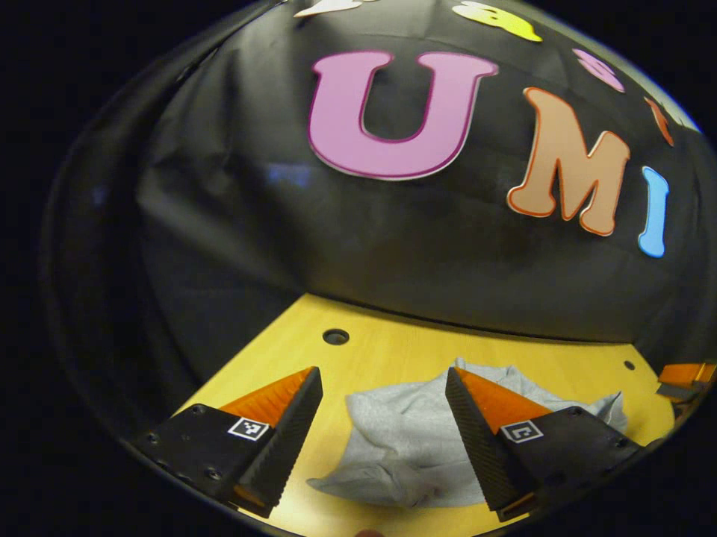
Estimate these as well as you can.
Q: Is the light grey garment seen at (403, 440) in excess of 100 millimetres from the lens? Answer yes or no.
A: Yes.
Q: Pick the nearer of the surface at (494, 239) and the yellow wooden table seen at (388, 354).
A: Going with the surface at (494, 239).
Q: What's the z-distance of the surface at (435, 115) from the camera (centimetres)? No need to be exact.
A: The depth is 27 centimetres.
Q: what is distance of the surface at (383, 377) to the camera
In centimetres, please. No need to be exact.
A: That's 36 centimetres.
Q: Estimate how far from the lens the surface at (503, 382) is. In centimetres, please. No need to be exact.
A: The camera is 33 centimetres from the surface at (503, 382).
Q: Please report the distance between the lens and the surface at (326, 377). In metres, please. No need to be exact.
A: Roughly 0.35 metres.
